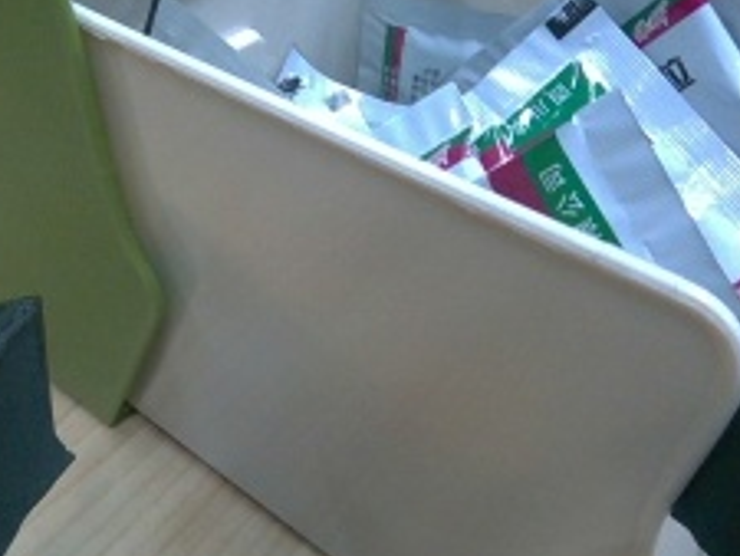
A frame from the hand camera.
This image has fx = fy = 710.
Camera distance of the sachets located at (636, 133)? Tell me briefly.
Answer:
About 14.8 cm.
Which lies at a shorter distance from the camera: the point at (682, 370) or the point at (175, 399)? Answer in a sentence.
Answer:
The point at (682, 370) sits closer.
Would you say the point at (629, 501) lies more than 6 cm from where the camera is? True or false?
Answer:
True
